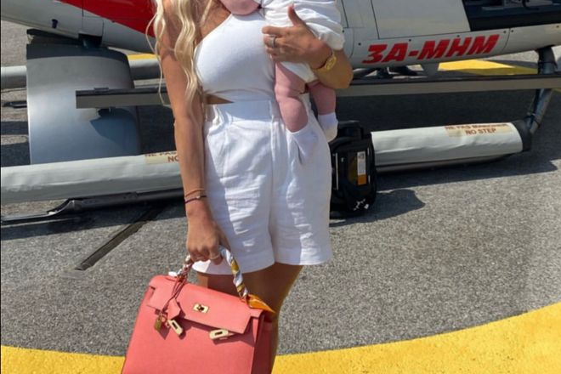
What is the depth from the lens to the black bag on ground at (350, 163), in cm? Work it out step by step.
Edge pixels: (351, 121), (353, 217)
Real span parallel to the image plane ≈ 37.2 cm
Span in the image = √((353 − 351)² + (217 − 121)²) = 96 px
Focal length ≈ 770 px
Distance = focal length × real span ÷ span in the image = 770 × 37.2 ÷ 96 = 298.4 cm
